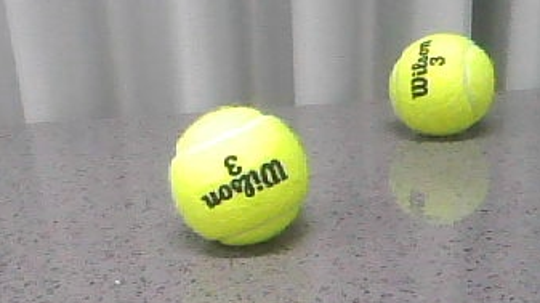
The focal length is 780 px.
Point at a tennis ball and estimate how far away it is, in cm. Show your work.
Pixel: (239, 173)
Opposite edges: (237, 106), (237, 244)
Size in the image = 244 - 106 = 138 px
Physical size ≈ 6.5 cm
Depth = focal length · physical size / size in the image = 780 · 6.5 / 138 = 36.7 cm
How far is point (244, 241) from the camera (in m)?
0.374
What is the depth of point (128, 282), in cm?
35.9
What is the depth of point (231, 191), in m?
0.356
